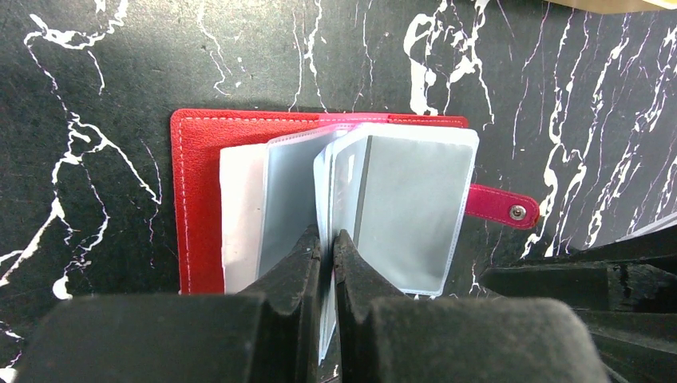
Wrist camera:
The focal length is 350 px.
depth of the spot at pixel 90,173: 121 millimetres
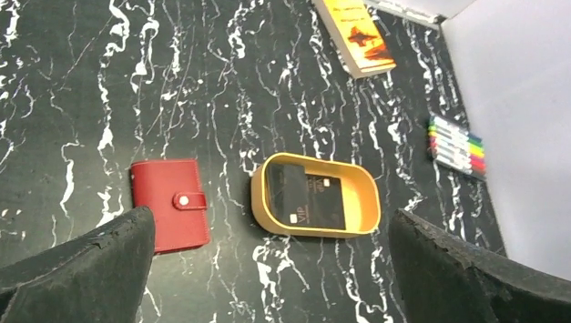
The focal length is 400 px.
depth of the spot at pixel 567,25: 729 millimetres
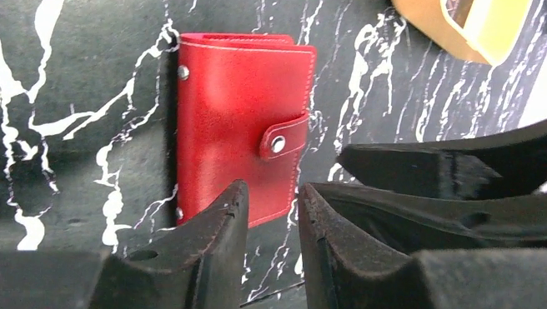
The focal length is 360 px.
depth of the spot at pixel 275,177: 212 millimetres
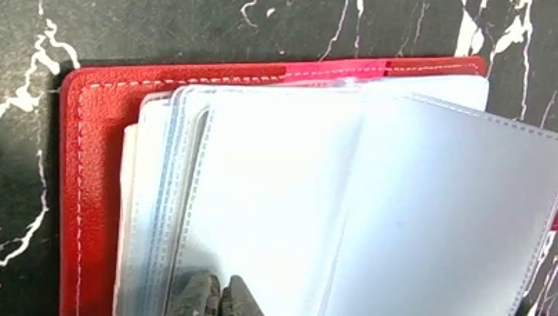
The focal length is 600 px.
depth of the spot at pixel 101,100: 121 millimetres
